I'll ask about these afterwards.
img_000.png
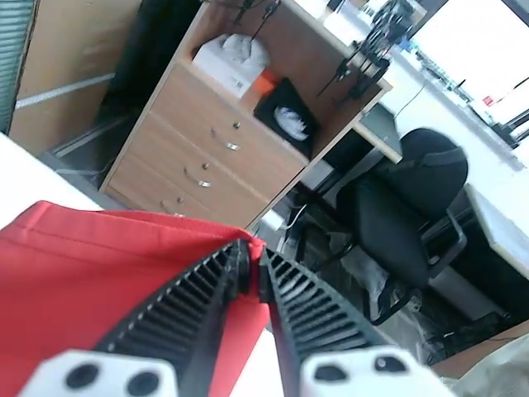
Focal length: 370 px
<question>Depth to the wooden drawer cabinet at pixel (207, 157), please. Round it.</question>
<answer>123cm</answer>
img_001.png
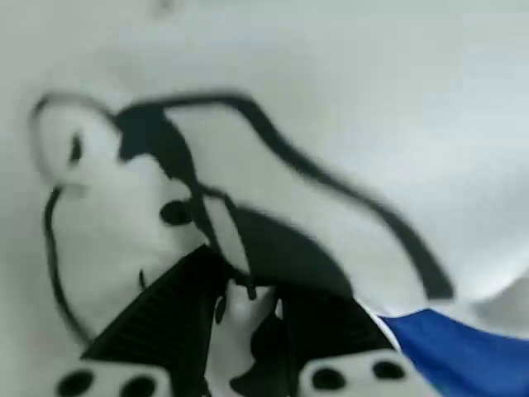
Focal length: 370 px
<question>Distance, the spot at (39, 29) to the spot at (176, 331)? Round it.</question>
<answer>12cm</answer>
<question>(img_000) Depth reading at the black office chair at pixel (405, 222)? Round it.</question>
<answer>193cm</answer>
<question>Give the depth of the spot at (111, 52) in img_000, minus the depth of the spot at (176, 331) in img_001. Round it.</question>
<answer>130cm</answer>
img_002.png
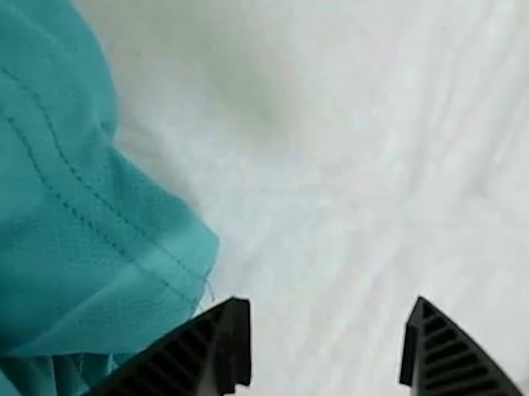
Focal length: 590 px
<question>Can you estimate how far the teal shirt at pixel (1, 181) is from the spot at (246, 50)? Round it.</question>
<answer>7cm</answer>
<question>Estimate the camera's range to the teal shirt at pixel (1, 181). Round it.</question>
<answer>12cm</answer>
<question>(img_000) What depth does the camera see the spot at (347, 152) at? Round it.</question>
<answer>187cm</answer>
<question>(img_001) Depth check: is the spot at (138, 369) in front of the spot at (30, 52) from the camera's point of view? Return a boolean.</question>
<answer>true</answer>
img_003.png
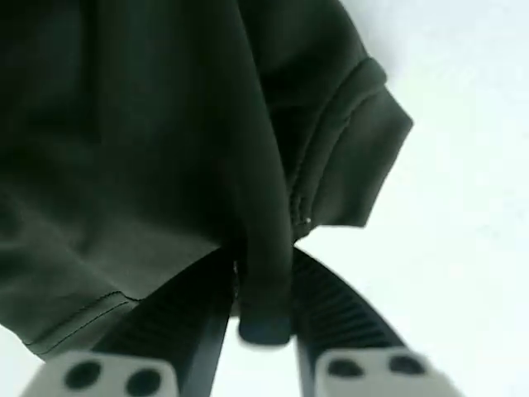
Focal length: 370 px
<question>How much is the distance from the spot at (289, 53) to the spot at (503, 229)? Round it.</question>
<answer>12cm</answer>
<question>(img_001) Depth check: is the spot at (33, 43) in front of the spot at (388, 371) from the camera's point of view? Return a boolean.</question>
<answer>false</answer>
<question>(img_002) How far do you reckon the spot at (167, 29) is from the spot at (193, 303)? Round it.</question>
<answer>7cm</answer>
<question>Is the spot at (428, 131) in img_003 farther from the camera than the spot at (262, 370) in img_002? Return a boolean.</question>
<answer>false</answer>
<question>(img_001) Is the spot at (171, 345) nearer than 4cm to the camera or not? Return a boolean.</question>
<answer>false</answer>
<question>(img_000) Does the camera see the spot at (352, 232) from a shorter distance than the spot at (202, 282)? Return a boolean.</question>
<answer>false</answer>
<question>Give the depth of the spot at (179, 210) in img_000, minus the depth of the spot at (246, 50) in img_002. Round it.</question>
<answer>123cm</answer>
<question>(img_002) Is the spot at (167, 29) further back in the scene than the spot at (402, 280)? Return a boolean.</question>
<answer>false</answer>
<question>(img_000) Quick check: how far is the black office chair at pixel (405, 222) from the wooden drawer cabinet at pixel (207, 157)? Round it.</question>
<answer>117cm</answer>
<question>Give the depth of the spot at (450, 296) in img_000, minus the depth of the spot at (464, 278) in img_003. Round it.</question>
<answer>203cm</answer>
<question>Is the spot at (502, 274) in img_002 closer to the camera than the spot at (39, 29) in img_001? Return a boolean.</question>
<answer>false</answer>
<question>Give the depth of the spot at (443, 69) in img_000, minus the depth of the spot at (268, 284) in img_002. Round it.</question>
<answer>189cm</answer>
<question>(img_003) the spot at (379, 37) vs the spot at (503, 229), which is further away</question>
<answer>the spot at (503, 229)</answer>
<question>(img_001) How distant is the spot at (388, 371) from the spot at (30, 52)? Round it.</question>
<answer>16cm</answer>
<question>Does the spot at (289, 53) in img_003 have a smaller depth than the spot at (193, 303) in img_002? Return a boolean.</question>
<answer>true</answer>
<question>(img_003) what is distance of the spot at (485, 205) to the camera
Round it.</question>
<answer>16cm</answer>
